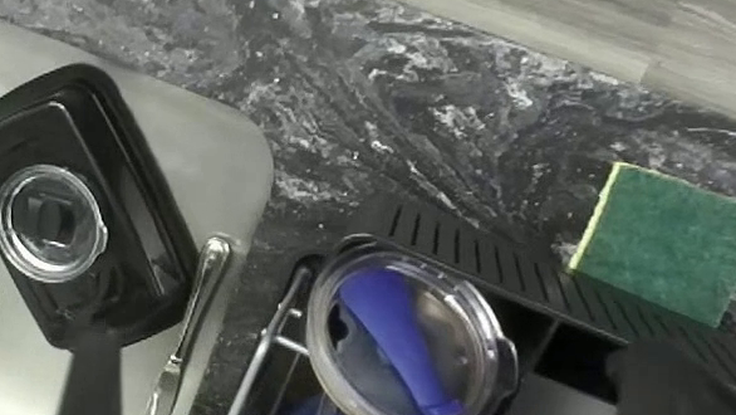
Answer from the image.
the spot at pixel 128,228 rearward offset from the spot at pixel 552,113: 13.4 centimetres
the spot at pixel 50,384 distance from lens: 75.7 centimetres
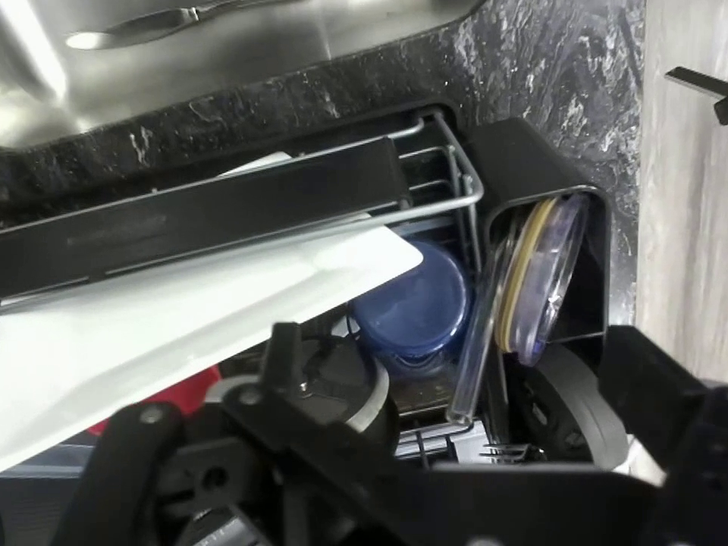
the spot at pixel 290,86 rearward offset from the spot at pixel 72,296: 10.0 centimetres
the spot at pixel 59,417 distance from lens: 21.1 centimetres
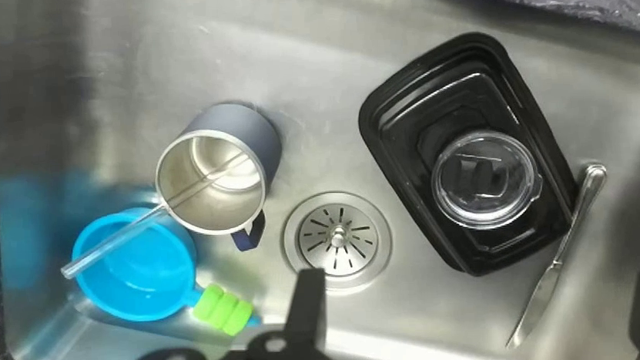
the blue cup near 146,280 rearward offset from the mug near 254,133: 10.5 centimetres
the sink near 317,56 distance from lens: 52.9 centimetres
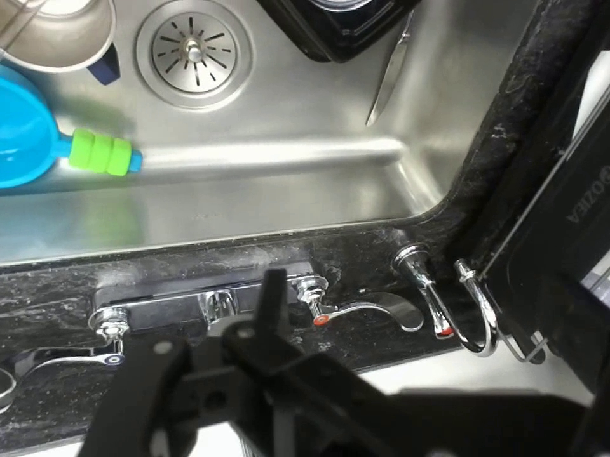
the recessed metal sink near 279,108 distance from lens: 53.8 centimetres
